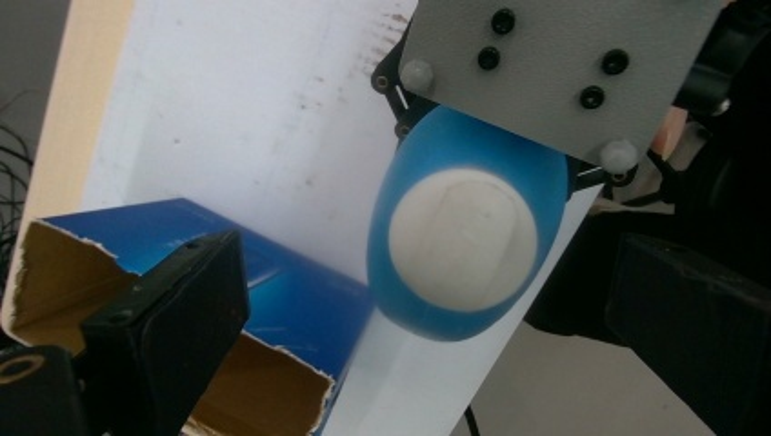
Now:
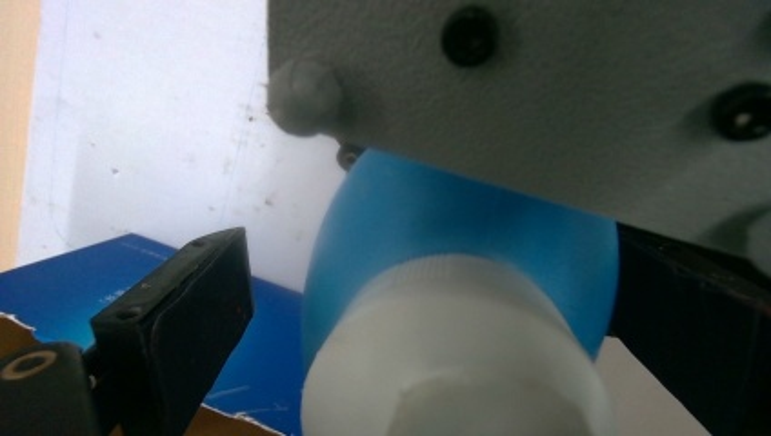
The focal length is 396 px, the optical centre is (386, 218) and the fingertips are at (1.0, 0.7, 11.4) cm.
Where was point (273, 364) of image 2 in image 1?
[305, 316]
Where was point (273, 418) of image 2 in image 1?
[306, 354]
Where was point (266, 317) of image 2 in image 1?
[298, 280]
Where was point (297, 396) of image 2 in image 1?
[327, 342]
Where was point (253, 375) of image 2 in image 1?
[289, 320]
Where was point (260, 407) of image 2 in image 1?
[295, 345]
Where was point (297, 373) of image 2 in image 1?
[325, 326]
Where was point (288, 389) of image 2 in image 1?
[318, 336]
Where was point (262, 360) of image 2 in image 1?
[296, 311]
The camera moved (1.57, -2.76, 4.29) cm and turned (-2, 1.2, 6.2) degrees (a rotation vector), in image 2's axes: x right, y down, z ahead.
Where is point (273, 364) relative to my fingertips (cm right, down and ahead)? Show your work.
Same point in image 1: (305, 316)
Lens distortion: small
Without the rotation = (305, 316) rotated by (2, -1.2, -6.2) degrees = (307, 310)
Parallax in y = 310 − 364 = -54 px
Pixels from centre = 310 − 218 = 92 px
Depth = (focal length × move down − pixels from centre × move ahead) / parallax = (396 × (-2.76) − 92 × 4.29) / (-54) = (-1092.96 − 394.68) / (-54) = -1487.64 / (-54) = 27.5 cm
Right of the camera = (x − centre x) × depth / focal length = (273 − 386) × 27.5 / 396 = -7.8 cm
Down from the camera = (y − centre y) × depth / focal length = (364 − 218) × 27.5 / 396 = 10.1 cm
Offset = (right, down, depth) − fingertips = (-7.8, 10.1, 27.5) − (1.0, 0.7, 11.4) = (-8.8, 9.4, 16.1) cm
Between the fingers? no
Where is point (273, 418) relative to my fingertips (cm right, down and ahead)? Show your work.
Same point in image 1: (306, 354)
Lens distortion: small
Without the rotation = (306, 354) rotated by (2, -1.2, -6.2) degrees = (313, 347)
Parallax in y = 347 − 418 = -71 px
Pixels from centre = 347 − 218 = 129 px
Depth = (focal length × move down − pixels from centre × move ahead) / parallax = (396 × (-2.76) − 129 × 4.29) / (-71) = (-1092.96 − 553.41) / (-71) = -1646.37 / (-71) = 23.2 cm
Right of the camera = (x − centre x) × depth / focal length = (273 − 386) × 23.2 / 396 = -6.6 cm
Down from the camera = (y − centre y) × depth / focal length = (418 − 218) × 23.2 / 396 = 11.7 cm
Offset = (right, down, depth) − fingertips = (-6.6, 11.7, 23.2) − (1.0, 0.7, 11.4) = (-7.6, 11.0, 11.8) cm
Between the fingers? no
